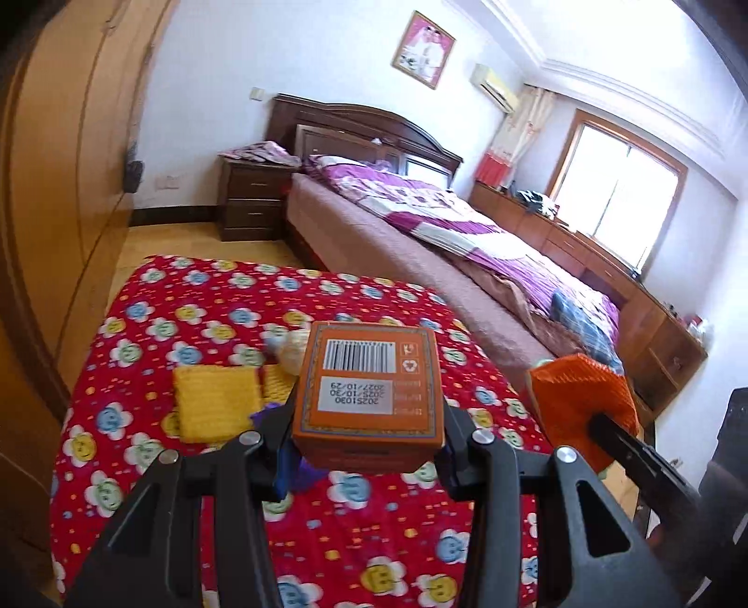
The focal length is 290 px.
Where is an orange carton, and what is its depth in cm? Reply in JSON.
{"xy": [370, 401], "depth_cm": 8.0}
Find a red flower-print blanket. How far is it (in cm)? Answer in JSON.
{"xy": [351, 541], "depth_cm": 17.1}
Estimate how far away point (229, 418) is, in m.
0.21
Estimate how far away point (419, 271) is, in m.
1.00
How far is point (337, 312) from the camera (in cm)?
42.5
